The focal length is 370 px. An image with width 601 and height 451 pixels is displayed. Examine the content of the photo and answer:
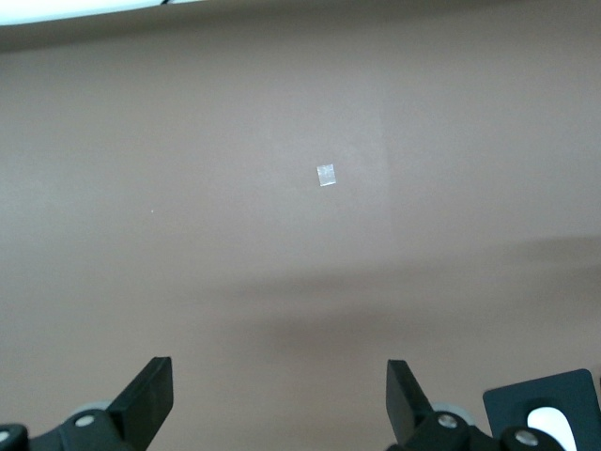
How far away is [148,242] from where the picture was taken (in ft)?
1.891

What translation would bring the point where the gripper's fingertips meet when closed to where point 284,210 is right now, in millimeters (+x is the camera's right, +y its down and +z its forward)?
(-19, -91, 396)

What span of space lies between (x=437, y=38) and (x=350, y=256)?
0.345 metres

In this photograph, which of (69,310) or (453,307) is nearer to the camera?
(453,307)

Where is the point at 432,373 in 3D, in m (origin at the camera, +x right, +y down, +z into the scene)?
(0.199, 0.222, 0.559)

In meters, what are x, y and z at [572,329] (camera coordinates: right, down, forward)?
(0.403, 0.149, 0.541)

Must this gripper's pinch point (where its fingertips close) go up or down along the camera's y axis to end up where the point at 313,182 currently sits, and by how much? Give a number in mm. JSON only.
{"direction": "up", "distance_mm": 133}

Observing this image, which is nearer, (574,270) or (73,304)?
(574,270)

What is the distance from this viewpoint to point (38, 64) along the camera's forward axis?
0.570m

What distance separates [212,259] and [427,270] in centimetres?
33.2

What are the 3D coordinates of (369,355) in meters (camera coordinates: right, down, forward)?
(0.103, 0.196, 0.564)

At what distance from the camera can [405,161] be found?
0.543 meters

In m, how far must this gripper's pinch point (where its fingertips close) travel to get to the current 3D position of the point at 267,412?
0.477

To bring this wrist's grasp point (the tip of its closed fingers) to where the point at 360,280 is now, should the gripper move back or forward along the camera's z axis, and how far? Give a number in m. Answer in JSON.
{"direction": "forward", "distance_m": 0.394}

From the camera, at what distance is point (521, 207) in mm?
536

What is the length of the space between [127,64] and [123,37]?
42 mm

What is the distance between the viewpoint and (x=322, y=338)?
1.861 ft

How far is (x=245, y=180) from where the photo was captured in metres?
0.561

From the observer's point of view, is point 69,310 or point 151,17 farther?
point 69,310

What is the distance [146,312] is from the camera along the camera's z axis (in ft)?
1.912

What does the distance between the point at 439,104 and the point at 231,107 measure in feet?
1.020

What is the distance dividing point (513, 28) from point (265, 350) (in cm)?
60.5

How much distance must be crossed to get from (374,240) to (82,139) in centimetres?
48.6

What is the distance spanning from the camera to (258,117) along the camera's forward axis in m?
0.553

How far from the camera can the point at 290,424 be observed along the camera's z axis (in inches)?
22.78
